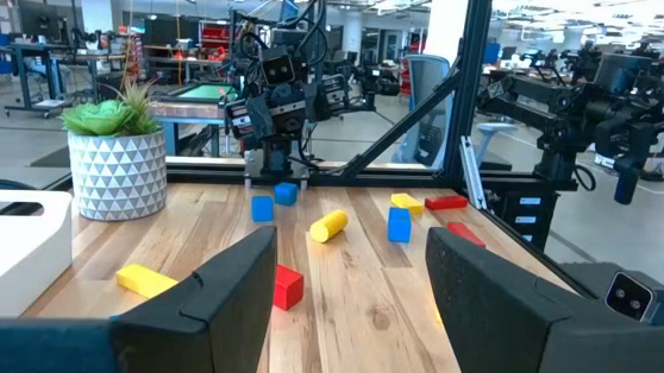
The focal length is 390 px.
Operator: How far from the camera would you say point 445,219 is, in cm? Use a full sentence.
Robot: The distance from the camera to point 445,219 is 66 centimetres.
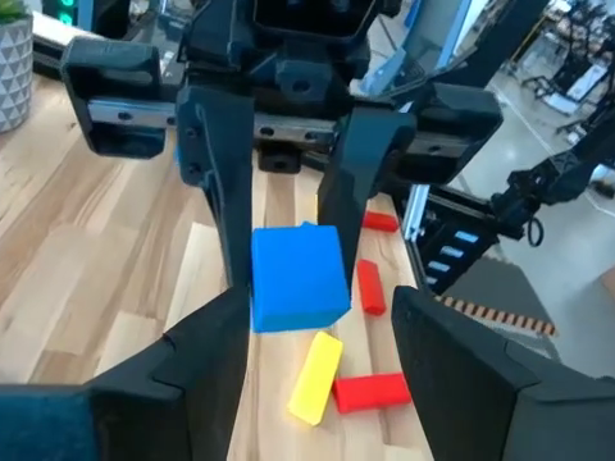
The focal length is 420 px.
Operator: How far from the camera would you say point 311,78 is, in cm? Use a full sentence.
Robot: The distance from the camera to point 311,78 is 17 centimetres.
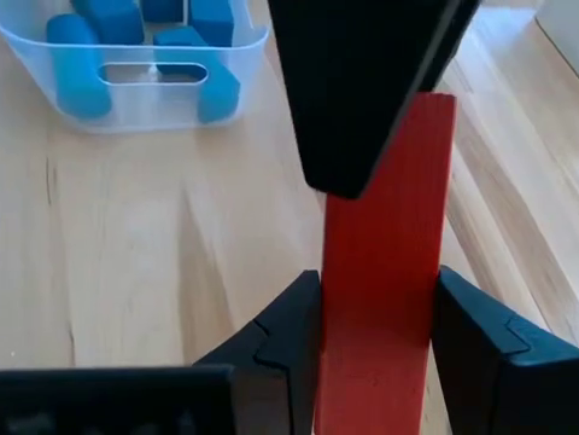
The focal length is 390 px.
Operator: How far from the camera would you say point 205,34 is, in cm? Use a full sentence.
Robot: The distance from the camera to point 205,34 is 31 centimetres.
